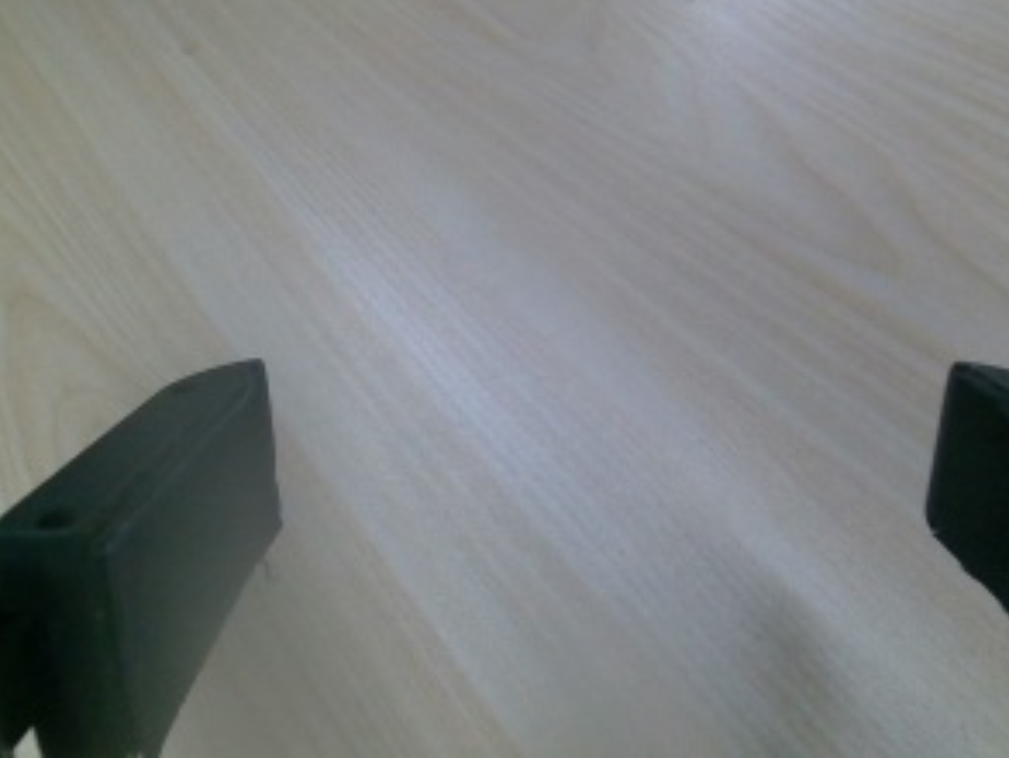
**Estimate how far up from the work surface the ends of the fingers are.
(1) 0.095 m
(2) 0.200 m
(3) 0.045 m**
(3)

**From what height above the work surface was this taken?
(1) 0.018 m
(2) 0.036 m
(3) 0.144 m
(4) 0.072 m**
(3)

